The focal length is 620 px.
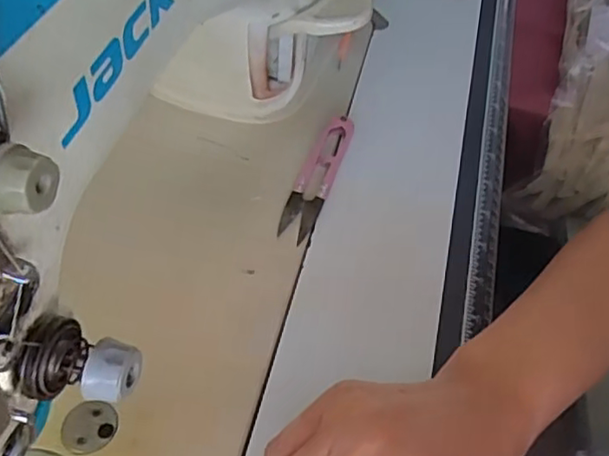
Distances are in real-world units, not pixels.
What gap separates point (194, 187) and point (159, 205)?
0.080ft

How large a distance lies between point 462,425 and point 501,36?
337 mm

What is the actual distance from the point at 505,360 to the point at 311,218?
0.146m

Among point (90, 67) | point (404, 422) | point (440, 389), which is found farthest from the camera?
point (440, 389)

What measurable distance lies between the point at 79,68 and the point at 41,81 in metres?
0.017

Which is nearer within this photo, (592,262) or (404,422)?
(404,422)

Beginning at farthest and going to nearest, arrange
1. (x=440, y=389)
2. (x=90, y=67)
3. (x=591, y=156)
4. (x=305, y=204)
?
(x=591, y=156) > (x=305, y=204) > (x=440, y=389) > (x=90, y=67)

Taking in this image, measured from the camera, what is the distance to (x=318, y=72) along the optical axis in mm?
444

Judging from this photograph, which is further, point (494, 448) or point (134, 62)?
point (494, 448)

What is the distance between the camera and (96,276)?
1.113 ft

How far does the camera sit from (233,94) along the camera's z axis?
0.410m

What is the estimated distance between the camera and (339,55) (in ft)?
1.460

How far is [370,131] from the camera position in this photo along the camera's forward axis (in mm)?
412

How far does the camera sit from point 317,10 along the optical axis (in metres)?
0.339

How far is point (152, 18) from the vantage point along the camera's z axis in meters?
0.215

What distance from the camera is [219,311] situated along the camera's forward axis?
340mm

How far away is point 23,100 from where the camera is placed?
0.164 metres

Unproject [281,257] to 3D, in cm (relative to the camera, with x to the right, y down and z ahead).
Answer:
(-1.3, 1.7, 36.0)

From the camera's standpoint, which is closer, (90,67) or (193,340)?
(90,67)

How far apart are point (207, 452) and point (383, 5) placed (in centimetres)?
35.1

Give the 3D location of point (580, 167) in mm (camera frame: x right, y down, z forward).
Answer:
(304, -66, 654)

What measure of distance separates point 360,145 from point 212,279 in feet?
0.442

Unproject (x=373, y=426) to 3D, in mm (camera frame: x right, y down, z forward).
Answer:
(27, 76, 236)
